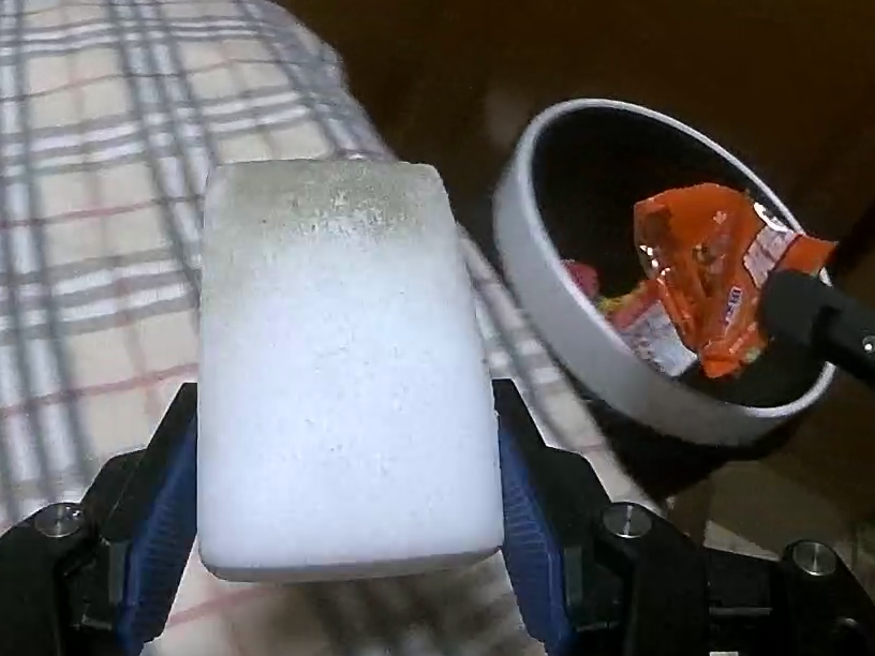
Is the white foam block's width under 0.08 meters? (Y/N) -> Y
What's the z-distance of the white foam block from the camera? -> The depth of the white foam block is 0.098 meters.
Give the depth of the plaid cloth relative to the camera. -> The z-distance from the camera to the plaid cloth is 0.255 meters.
